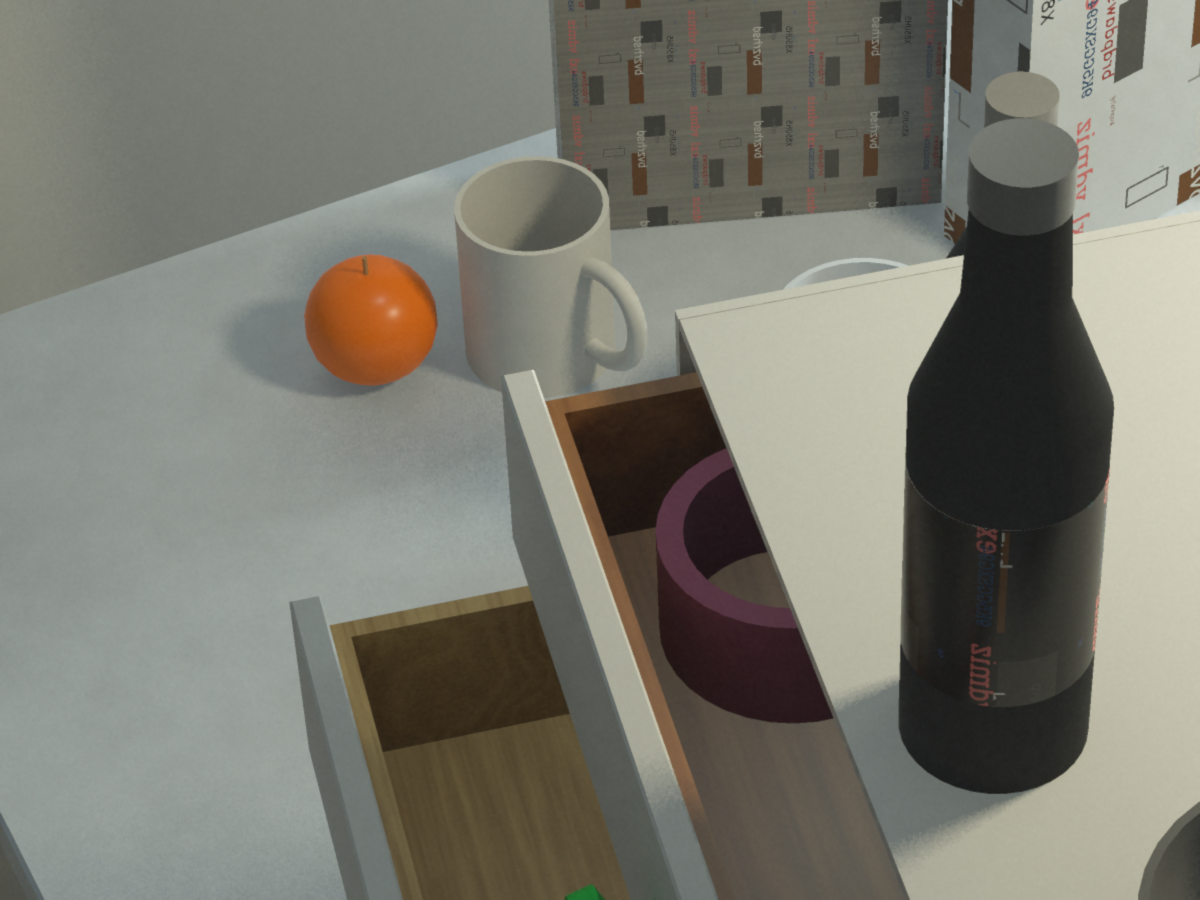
camera proximity the mug at (544, 288) vs the bottle at (1006, 487) ... the bottle
more distant: pixel (733, 552) or pixel (50, 344) ... pixel (50, 344)
depth to pixel (520, 358) ... 6.0 feet
dist pixel (541, 114) to the mug at (544, 288) ... 1.8 feet
viewer distance to pixel (548, 786) ... 4.6 feet
pixel (541, 114) observed depth ... 7.6 feet
